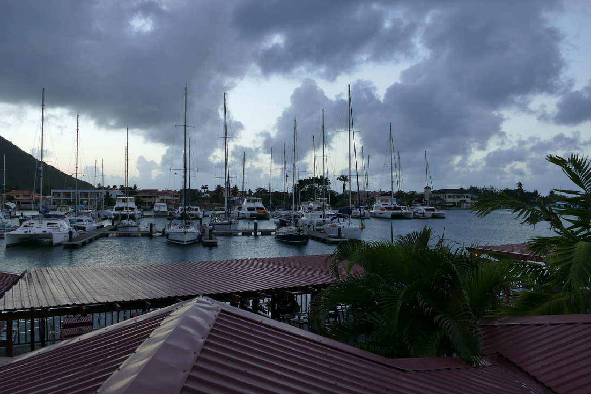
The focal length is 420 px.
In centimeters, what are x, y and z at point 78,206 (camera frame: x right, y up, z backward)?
(-3918, -177, -7369)

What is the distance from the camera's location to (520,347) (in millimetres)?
6306

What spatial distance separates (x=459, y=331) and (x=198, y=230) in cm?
4608

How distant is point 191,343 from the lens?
3667 millimetres

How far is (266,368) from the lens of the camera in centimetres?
376

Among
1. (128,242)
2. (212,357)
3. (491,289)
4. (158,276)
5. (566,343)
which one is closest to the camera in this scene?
(212,357)

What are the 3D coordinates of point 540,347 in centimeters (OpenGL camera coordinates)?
(350, -216, -604)

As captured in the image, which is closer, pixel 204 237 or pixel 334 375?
pixel 334 375

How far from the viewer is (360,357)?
4.87 m

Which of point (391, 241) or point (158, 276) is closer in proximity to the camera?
point (391, 241)

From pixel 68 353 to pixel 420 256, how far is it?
18.1ft

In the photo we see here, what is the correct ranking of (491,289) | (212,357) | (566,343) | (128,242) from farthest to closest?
1. (128,242)
2. (491,289)
3. (566,343)
4. (212,357)

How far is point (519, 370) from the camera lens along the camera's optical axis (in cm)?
595

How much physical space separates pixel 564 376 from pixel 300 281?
8.72 m

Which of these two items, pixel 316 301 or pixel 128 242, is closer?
pixel 316 301

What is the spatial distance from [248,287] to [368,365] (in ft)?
25.9

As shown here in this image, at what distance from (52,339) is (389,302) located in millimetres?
11973

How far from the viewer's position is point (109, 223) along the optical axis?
75.8m

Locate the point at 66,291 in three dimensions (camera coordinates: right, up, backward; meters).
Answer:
(-6.51, -2.68, -11.59)

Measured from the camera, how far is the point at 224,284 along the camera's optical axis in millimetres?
12632

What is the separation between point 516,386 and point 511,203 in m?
3.60

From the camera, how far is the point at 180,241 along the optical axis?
153ft

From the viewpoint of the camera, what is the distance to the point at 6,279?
1136 centimetres
